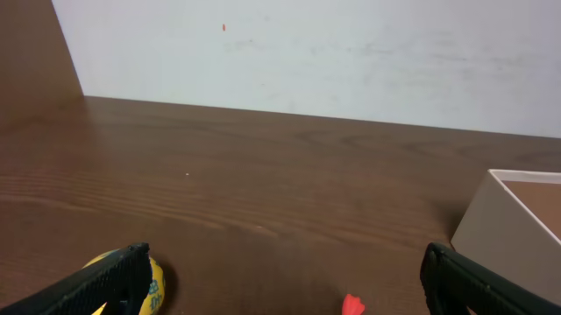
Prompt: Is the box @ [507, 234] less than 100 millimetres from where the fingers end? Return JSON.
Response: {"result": false}

